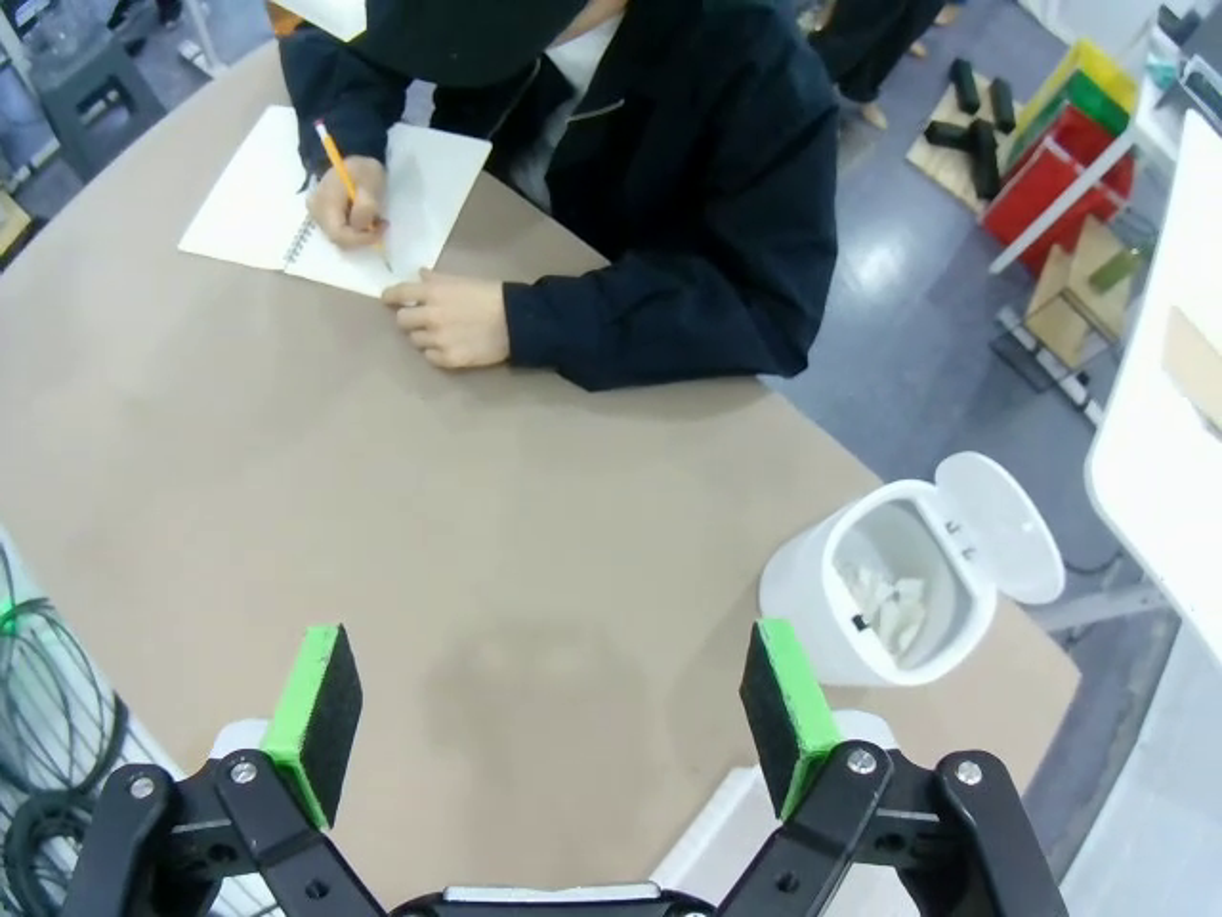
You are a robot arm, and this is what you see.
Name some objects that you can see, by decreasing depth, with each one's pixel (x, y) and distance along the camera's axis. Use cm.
yellow bin: [1085, 56], 169.6 cm
red bin: [1072, 142], 163.4 cm
gray stool: [83, 85], 123.4 cm
white table: [1154, 128], 112.9 cm
white table: [1154, 469], 66.5 cm
spiral notebook: [254, 214], 60.6 cm
white table: [543, 589], 54.5 cm
white trash bin: [898, 587], 52.7 cm

